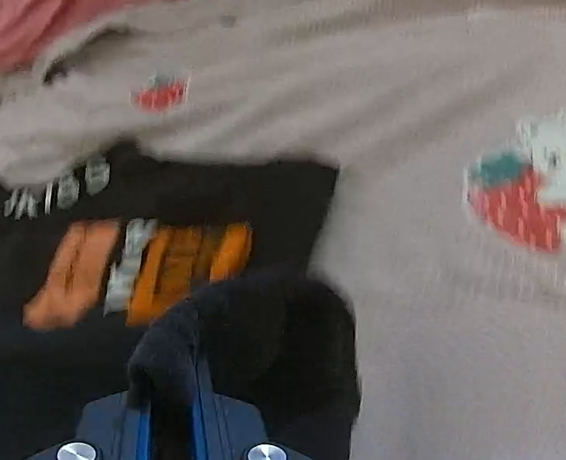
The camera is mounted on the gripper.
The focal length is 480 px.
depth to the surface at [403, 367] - 180 millimetres.
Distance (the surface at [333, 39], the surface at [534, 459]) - 328 millimetres.
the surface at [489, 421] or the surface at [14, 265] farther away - The surface at [14, 265].
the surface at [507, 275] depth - 193 millimetres.
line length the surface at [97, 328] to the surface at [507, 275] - 188 millimetres.
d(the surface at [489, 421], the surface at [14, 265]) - 272 millimetres.
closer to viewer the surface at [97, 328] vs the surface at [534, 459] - The surface at [534, 459].
